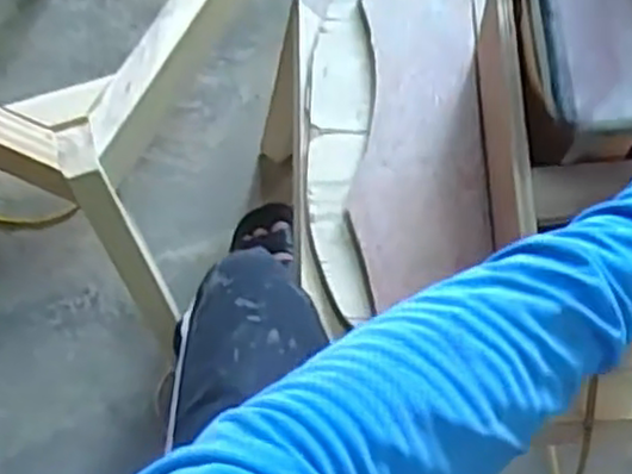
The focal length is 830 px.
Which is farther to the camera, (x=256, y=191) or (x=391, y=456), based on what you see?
(x=256, y=191)

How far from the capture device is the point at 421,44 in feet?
2.506

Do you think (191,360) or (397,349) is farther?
(191,360)

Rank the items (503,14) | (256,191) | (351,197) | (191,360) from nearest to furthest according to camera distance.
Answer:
(191,360)
(503,14)
(351,197)
(256,191)

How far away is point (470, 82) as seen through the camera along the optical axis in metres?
0.746

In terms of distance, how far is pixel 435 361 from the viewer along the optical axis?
322 millimetres

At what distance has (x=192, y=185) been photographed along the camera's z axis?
1232 mm

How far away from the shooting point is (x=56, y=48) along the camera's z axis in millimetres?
1339

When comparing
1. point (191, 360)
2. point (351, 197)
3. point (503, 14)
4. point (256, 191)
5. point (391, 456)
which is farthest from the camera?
point (256, 191)

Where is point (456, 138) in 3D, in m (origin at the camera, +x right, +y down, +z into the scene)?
(0.122, -0.084, 0.724)

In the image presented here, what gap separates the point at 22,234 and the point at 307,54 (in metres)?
0.611

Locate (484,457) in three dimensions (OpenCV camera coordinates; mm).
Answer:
(67, 88, 325)

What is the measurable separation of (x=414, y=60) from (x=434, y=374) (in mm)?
490

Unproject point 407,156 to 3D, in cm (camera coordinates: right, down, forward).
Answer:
(8.0, -6.8, 72.6)

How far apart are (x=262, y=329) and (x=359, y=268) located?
164 mm

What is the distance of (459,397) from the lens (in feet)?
1.045

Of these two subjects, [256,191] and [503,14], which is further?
[256,191]

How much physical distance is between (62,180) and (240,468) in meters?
0.556

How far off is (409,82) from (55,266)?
64.1cm

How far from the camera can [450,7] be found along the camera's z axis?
2.584 feet

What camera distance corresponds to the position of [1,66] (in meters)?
1.329

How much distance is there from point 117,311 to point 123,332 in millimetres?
31

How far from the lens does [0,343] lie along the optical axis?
3.616 ft
